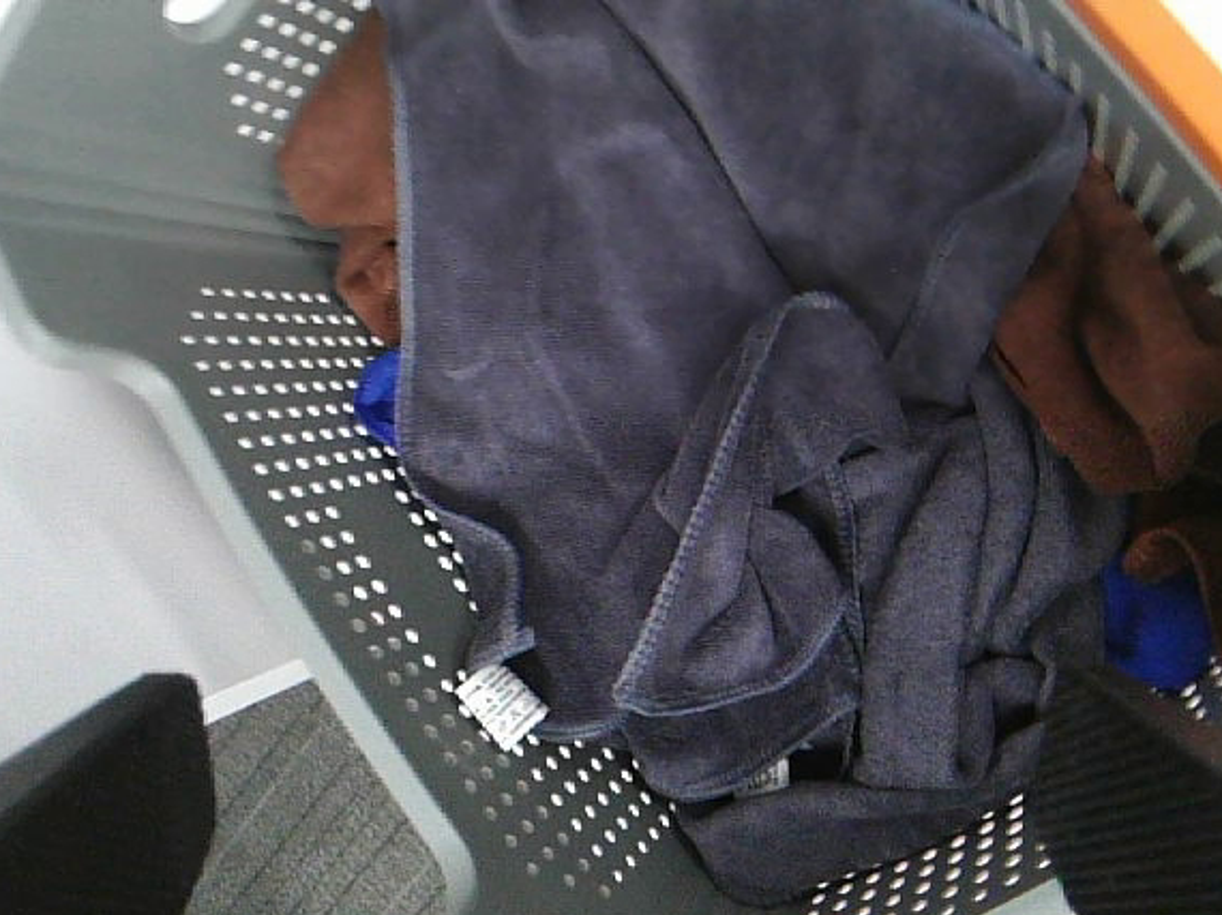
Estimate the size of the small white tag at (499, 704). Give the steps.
Real size ≈ 2.6 cm
Opposite edges: (471, 675), (528, 733)
Size in pixels = √((528 - 471)² + (733 - 675)²) = 81 px
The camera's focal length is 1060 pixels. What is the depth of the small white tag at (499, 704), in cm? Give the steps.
Depth = focal length · real size / size in pixels = 1060 · 2.6 / 81 = 34.0 cm
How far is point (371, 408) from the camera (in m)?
0.403
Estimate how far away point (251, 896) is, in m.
1.599
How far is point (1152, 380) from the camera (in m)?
0.277
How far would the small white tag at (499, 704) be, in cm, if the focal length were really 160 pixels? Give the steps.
Depth = focal length · real size / size in pixels = 160 · 2.6 / 81 = 5.1 cm
